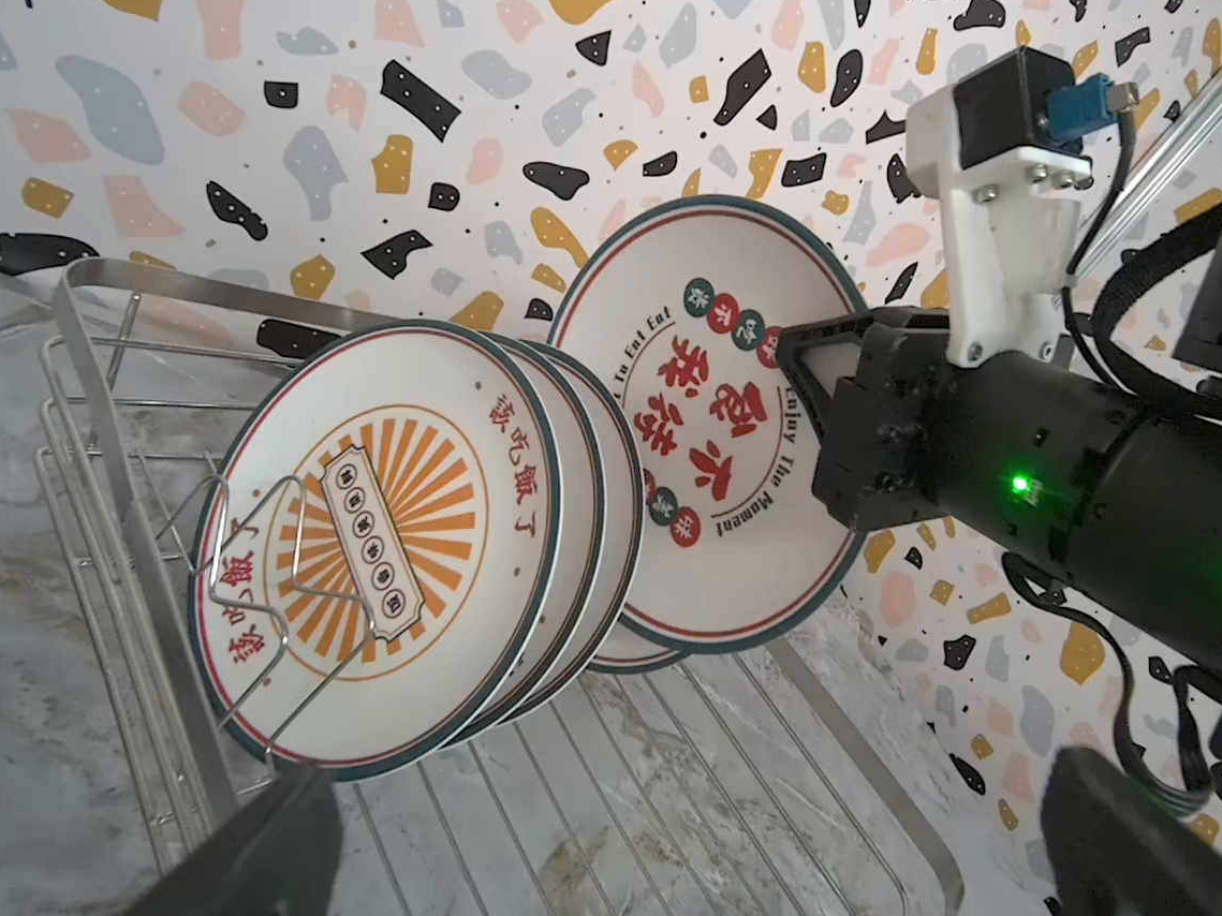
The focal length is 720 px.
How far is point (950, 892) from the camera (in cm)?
37.1
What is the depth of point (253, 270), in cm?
49.7
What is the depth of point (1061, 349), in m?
0.257
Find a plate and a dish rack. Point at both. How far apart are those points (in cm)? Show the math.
Plate: at (712, 269), depth ≈ 33.7 cm
Dish rack: at (676, 837), depth ≈ 42.2 cm
Difference in the image plane ≈ 29.7 cm
Depth difference = 42.2 − 33.7 = 8.5 cm
Distance = √(difference in the image plane² + depth difference²) = √(29.7² + 8.5²) = 30.9 cm
